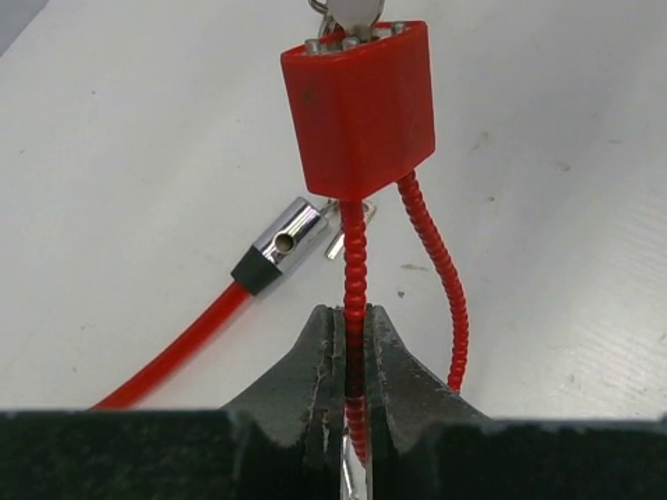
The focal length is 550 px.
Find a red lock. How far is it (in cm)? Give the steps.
Pixel: (360, 99)
Edge pixels: (354, 47), (383, 186)
Apparent size = sqrt((383 - 354)**2 + (186 - 47)**2) = 142 px
Real size ~ 2.9 cm
Depth = focal length * real size / apparent size = 550 * 2.9 / 142 = 11.2 cm
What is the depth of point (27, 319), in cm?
36.8
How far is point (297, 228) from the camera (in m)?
0.31
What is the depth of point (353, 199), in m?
0.12
